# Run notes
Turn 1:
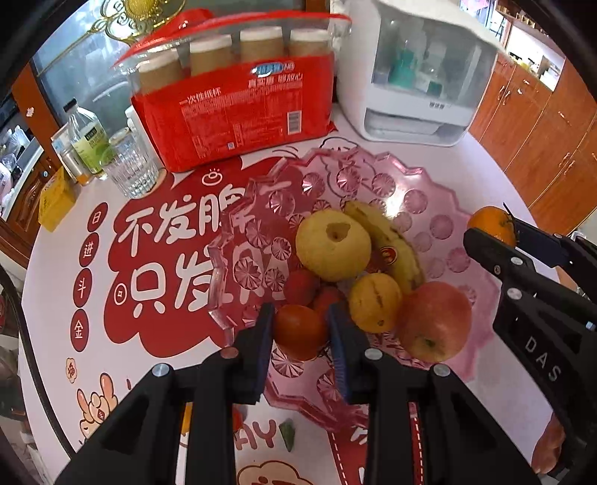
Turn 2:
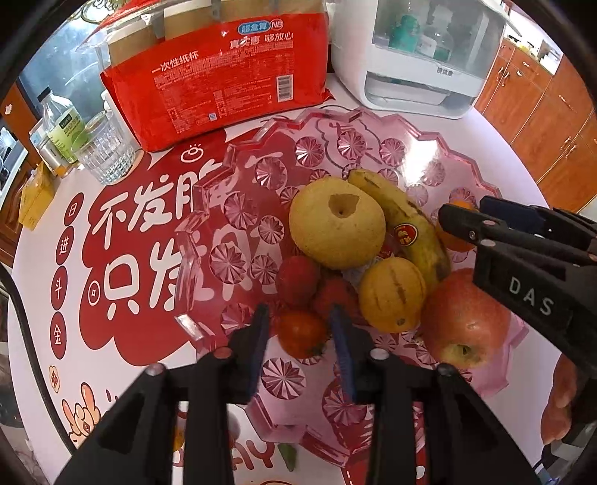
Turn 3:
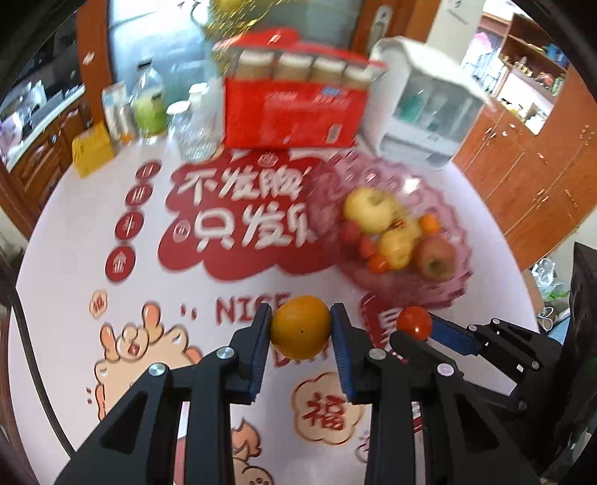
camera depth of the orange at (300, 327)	10.3 centimetres
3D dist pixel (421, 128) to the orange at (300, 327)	49.7 centimetres
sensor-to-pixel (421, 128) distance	39.1 centimetres
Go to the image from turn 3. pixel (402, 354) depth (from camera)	13.1 centimetres
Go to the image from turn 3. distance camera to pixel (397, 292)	24.6 centimetres
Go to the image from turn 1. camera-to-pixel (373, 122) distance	32.0 centimetres
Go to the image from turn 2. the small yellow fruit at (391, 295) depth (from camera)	13.1 centimetres
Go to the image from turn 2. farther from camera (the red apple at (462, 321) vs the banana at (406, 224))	the banana
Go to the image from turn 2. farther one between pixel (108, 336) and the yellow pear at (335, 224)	pixel (108, 336)
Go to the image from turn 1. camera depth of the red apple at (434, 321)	13.8 centimetres
